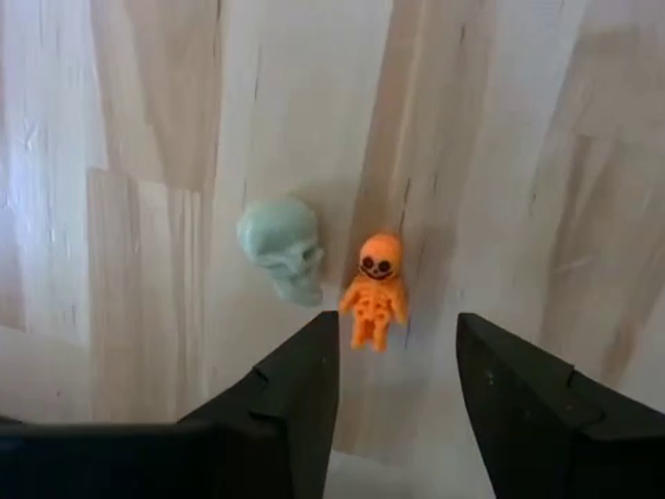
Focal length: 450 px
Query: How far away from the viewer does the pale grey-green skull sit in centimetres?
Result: 12.8 cm
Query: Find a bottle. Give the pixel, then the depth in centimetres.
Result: Not in this picture
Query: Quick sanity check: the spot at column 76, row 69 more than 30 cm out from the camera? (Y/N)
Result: N
